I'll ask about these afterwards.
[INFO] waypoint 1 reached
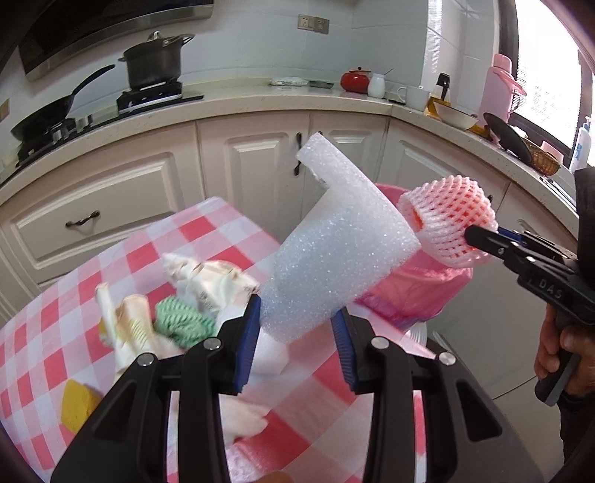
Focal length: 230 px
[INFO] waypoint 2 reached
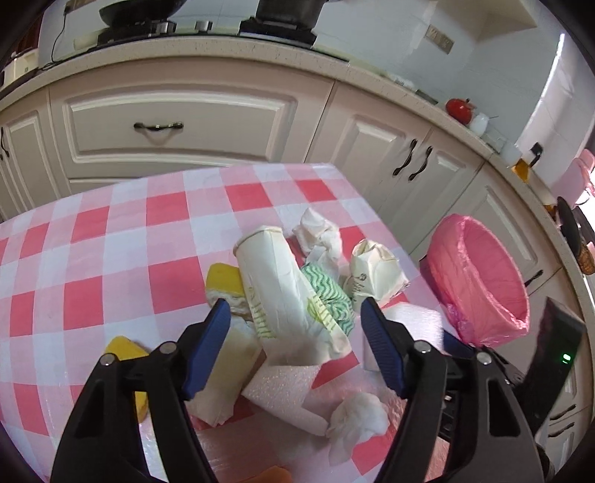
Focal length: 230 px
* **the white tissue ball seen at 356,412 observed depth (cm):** 13.7
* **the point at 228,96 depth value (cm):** 39.1
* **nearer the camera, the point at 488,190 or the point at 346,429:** point at 346,429
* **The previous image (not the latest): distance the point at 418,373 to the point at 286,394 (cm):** 18.1
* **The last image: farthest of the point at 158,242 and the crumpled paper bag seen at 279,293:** point at 158,242
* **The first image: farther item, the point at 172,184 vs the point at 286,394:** point at 172,184
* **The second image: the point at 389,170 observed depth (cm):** 59.3
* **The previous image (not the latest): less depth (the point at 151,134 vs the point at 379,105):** point at 151,134
